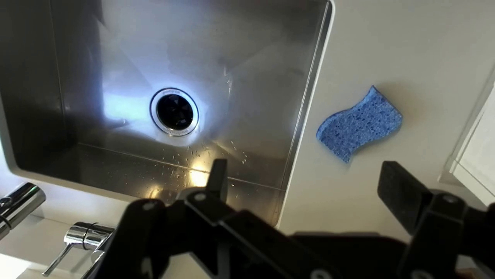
How do I get the blue sponge near (x=366, y=122) to the location of the drain near (x=172, y=107)? Answer in camera directions: left/right, up/down, forward/back. Answer in centimetres. left: 35.1 centimetres, up: 5.0 centimetres and forward: 24.4 centimetres
Compared with 18 centimetres, is the drain wider? no
